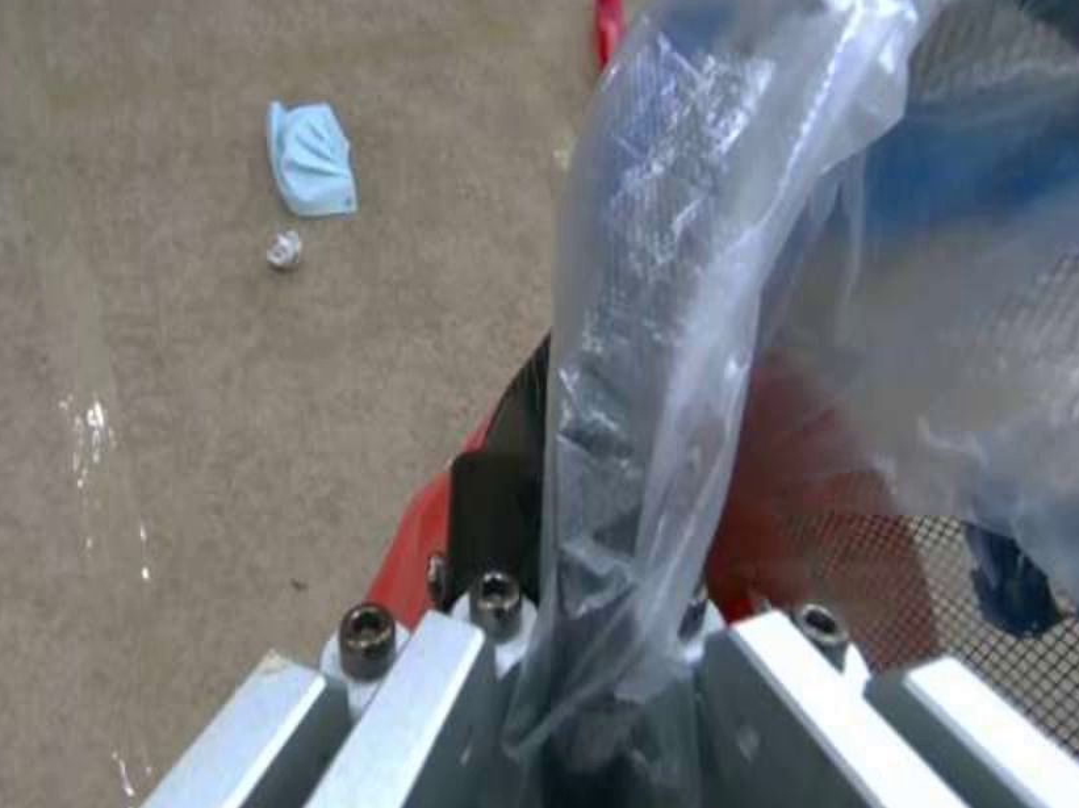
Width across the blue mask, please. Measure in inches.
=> 3.2 inches
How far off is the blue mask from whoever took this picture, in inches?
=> 25.4 inches
